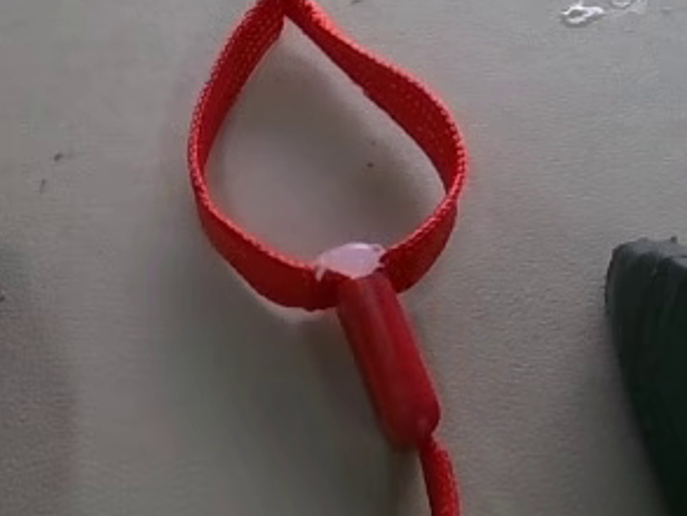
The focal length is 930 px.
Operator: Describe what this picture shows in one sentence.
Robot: A red fabric loop with a red tube-shaped piece and a whitish blob at its join lies on a pale surface, with a dark object at the right edge.
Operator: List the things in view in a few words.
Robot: Red looped strap, pale surface, dark object at the edge
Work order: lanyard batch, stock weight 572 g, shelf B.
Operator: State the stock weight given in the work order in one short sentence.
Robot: The stock weight is 572 g.
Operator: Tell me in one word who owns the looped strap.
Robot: Unknown
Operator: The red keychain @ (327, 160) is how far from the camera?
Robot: 11.7cm
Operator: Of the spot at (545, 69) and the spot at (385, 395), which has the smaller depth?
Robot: The spot at (385, 395)
